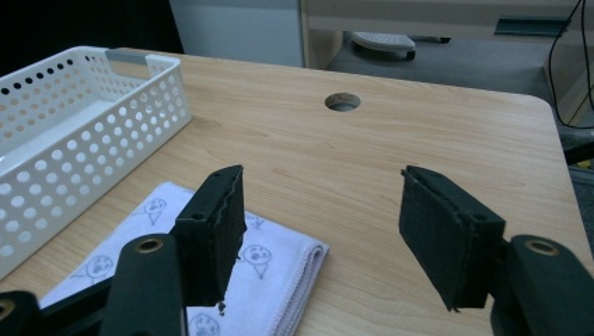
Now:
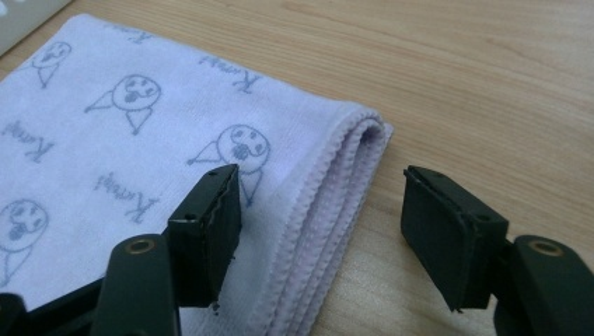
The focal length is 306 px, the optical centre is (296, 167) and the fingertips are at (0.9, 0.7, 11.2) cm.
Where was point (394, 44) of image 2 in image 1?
[334, 196]
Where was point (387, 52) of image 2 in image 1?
[330, 201]
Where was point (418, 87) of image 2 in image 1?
[344, 222]
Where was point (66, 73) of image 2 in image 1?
[165, 217]
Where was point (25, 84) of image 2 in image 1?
[142, 222]
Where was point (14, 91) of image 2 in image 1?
[136, 226]
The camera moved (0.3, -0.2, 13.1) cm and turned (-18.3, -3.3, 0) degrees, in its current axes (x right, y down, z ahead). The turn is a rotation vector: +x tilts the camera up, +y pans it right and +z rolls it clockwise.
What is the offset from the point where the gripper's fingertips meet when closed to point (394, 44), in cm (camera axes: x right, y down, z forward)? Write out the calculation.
Match in image 1: (334, 196)
Lens distortion: small
With the camera's turn undone = (334, 196) rotated by (18.3, 3.3, 0) degrees = (353, 97)
Shift in y = 97 - 44 = 53 px
Pixels from centre = 97 - 167 = -70 px
Depth = (focal length · move down - pixels from centre · move ahead) / shift = (306 · (-0.2) - (-70) · 13.1) / 53 = (-61.2 - (-917)) / 53 = 855.8 / 53 = 16.1 cm
Right of the camera = (x - centre x) · depth / focal length = (394 - 296) · 16.1 / 306 = 5.2 cm
Down from the camera = (y - centre y) · depth / focal length = (44 - 167) · 16.1 / 306 = -6.5 cm
Offset = (right, down, depth) - fingertips = (5.2, -6.5, 16.1) - (0.9, 0.7, 11.2) = (4.3, -7.2, 4.9) cm
Between the fingers? no
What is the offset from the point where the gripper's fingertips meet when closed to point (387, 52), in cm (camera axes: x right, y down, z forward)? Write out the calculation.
Match in image 1: (330, 201)
Lens distortion: small
With the camera's turn undone = (330, 201) rotated by (18.3, 3.3, 0) degrees = (349, 102)
Shift in y = 102 - 52 = 50 px
Pixels from centre = 102 - 167 = -65 px
Depth = (focal length · move down - pixels from centre · move ahead) / shift = (306 · (-0.2) - (-65) · 13.1) / 50 = (-61.2 - (-851.5)) / 50 = 790.3 / 50 = 15.8 cm
Right of the camera = (x - centre x) · depth / focal length = (387 - 296) · 15.8 / 306 = 4.7 cm
Down from the camera = (y - centre y) · depth / focal length = (52 - 167) · 15.8 / 306 = -5.9 cm
Offset = (right, down, depth) - fingertips = (4.7, -5.9, 15.8) - (0.9, 0.7, 11.2) = (3.8, -6.6, 4.6) cm
Between the fingers? no
